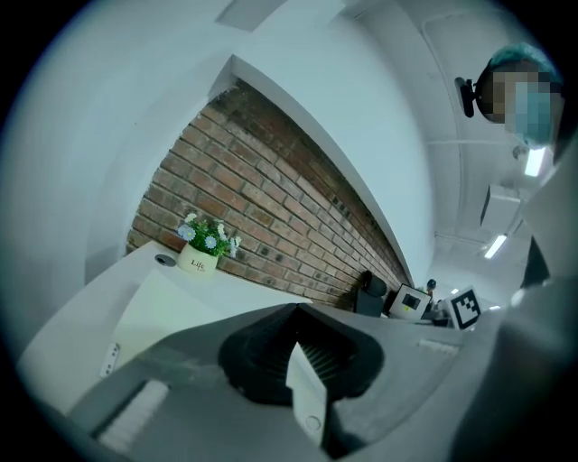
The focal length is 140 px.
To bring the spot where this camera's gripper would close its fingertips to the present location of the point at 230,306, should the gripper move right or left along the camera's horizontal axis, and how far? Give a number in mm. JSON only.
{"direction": "left", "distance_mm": 178}

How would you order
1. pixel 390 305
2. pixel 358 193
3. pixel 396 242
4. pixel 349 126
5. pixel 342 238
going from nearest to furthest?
pixel 349 126 < pixel 358 193 < pixel 342 238 < pixel 396 242 < pixel 390 305

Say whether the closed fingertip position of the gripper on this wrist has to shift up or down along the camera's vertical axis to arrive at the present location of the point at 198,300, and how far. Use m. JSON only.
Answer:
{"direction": "down", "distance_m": 0.108}

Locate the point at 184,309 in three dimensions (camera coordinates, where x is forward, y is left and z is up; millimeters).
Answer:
(223, 228, -158)

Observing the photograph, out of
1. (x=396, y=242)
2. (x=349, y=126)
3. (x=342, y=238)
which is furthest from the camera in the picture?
(x=396, y=242)

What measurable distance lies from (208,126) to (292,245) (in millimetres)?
597

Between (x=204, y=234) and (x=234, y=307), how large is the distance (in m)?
0.224

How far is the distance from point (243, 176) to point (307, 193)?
296mm

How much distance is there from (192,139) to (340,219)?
0.788 metres

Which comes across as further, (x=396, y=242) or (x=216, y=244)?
(x=396, y=242)

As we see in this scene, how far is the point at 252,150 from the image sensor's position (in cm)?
46.4

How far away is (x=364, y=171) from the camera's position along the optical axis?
0.570 m

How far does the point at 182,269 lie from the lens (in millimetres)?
339

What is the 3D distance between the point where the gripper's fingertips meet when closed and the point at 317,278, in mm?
697

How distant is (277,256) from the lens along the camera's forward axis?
609 mm

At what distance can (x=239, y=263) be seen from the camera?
1.737 feet

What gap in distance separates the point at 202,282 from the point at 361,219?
3.053ft

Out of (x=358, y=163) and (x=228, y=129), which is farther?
(x=358, y=163)

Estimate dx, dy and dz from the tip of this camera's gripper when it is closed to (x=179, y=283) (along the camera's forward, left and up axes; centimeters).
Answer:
(17.0, 29.9, -7.3)

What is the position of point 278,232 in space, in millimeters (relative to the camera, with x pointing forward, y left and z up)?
(589, 60, 10)

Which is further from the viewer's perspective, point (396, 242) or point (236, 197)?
point (396, 242)

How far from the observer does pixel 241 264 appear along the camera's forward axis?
53.4 cm

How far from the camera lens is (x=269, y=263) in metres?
0.595

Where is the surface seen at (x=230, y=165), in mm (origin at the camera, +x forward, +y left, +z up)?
(440, 224, 252)

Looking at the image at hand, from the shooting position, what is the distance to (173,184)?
35.9cm

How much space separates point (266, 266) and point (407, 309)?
1750mm

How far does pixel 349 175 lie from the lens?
61.7 centimetres
